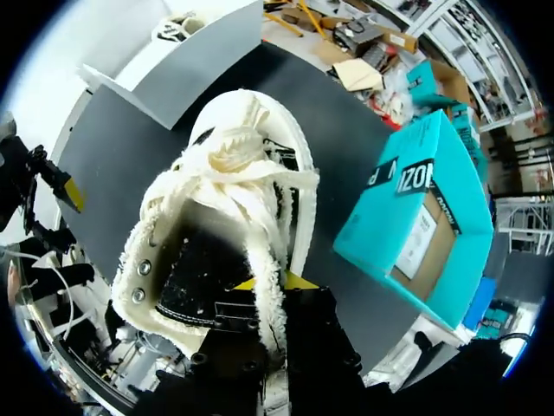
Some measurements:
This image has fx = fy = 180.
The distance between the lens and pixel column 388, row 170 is 27cm.
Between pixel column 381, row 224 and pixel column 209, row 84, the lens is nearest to pixel column 381, row 224.
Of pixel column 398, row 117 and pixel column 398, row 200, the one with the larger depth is pixel column 398, row 117.
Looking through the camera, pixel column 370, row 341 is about 33cm away.
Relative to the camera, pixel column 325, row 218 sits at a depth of 32cm.
